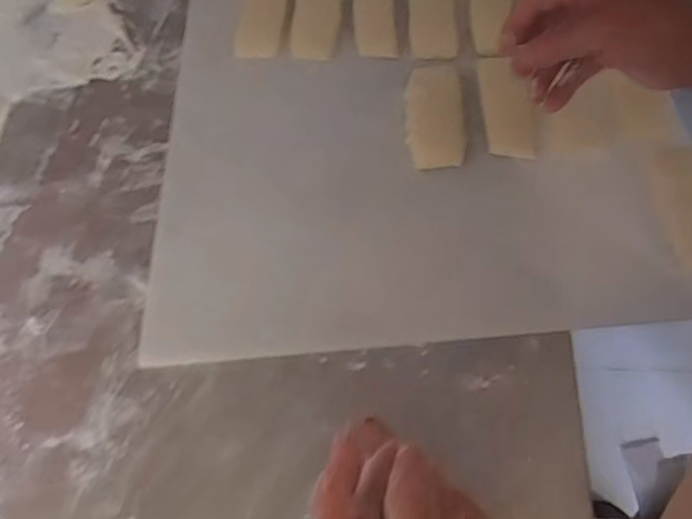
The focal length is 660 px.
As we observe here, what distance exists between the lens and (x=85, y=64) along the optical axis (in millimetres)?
708

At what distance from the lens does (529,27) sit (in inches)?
17.43

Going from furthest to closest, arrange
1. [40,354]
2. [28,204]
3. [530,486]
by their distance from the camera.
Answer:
[28,204], [40,354], [530,486]

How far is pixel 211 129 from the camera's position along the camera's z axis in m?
0.636

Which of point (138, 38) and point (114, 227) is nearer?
point (114, 227)

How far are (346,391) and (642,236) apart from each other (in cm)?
28.0

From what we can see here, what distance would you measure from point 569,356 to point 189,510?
29.6cm

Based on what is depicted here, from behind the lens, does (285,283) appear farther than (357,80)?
No

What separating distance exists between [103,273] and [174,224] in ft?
0.227

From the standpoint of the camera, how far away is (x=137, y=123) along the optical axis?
659 mm

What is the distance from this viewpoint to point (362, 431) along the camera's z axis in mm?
484

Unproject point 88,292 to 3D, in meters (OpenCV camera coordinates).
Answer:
(-0.211, 0.025, 0.572)

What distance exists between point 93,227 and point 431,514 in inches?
16.19

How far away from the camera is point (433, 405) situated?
50.3cm

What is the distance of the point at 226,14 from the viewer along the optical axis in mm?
708

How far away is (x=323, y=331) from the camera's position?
0.533 meters

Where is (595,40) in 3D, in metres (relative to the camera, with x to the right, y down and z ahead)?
(0.169, -0.148, 0.418)

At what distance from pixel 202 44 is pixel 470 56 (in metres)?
0.284

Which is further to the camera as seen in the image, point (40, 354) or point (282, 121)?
point (282, 121)

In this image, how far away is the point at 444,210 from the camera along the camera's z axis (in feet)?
1.901

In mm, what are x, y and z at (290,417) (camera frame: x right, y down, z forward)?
(-40, 116, 510)

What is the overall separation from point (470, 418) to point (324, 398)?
0.110 meters

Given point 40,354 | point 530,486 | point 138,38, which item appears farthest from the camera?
point 138,38
